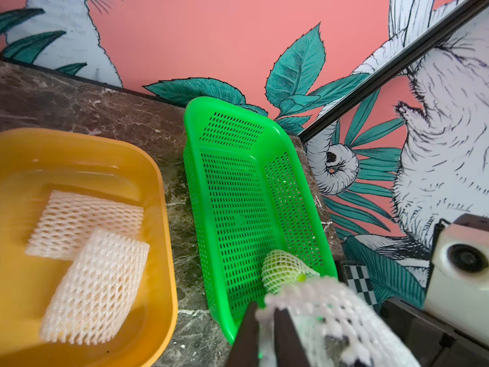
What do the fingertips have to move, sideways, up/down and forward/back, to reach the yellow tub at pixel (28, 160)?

Travel 26.6 cm to the left, 0.4 cm up and 16.9 cm forward.

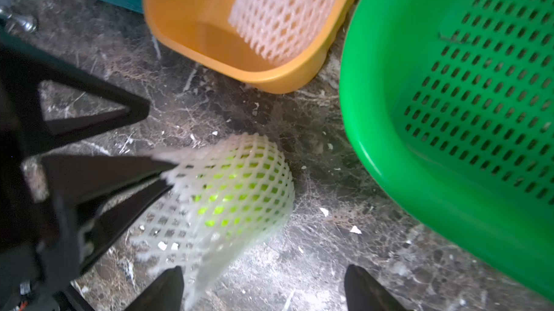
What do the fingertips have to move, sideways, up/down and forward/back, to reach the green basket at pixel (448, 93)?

Travel 13.7 cm to the right, 6.4 cm up and 9.5 cm forward.

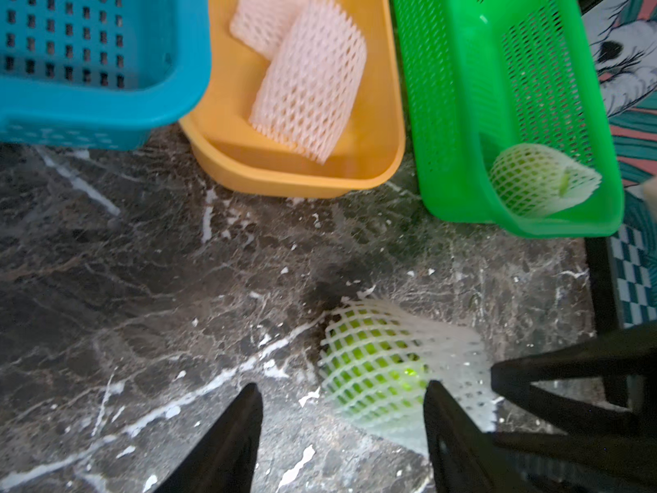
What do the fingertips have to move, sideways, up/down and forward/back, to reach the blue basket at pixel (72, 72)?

Travel 17.9 cm to the left, 9.8 cm up and 14.9 cm forward.

